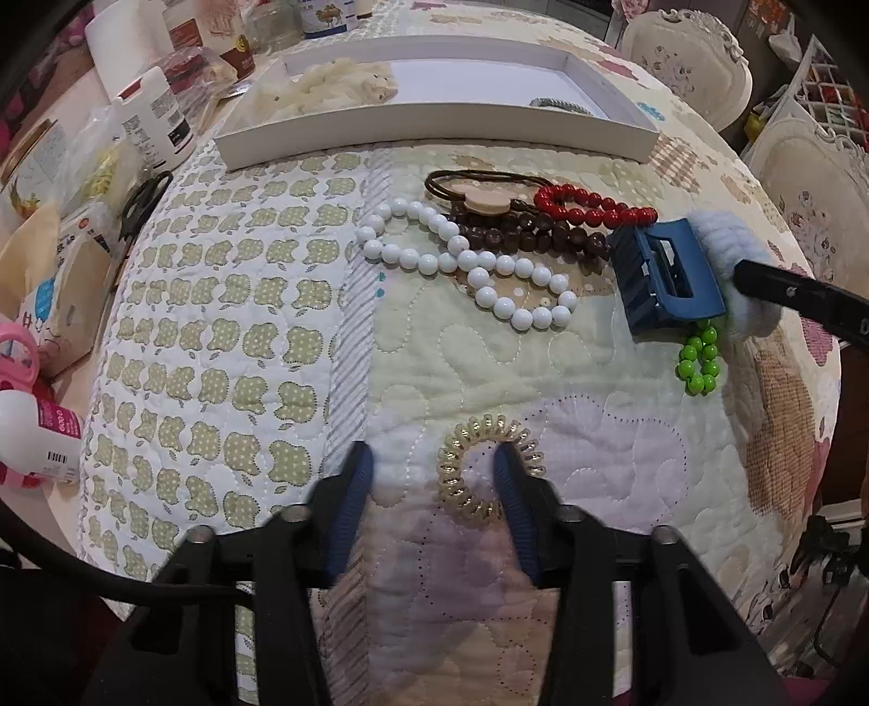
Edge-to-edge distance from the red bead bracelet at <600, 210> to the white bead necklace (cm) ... 2.5 cm
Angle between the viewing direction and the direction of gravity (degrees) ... 22 deg
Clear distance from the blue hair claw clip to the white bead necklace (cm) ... 2.7 cm
